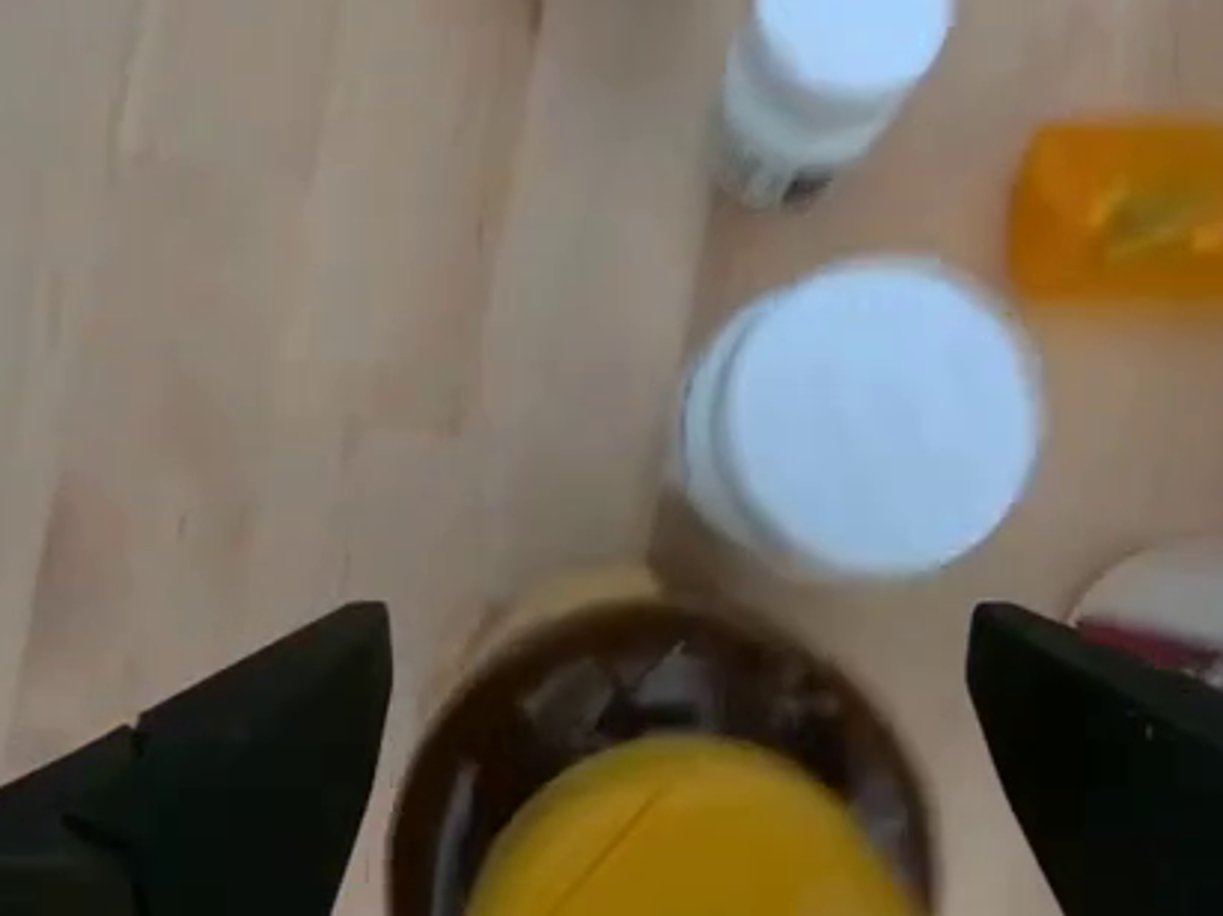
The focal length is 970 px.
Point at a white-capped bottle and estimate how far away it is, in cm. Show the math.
Location: (861, 423)
Opposite edges: (858, 260), (858, 578)
Size in the image = 578 - 260 = 318 px
True size ≈ 4.2 cm
Depth = focal length * true size / size in the image = 970 * 4.2 / 318 = 12.8 cm
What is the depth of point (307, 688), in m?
0.082
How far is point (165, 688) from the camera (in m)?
0.216
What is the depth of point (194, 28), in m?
0.220
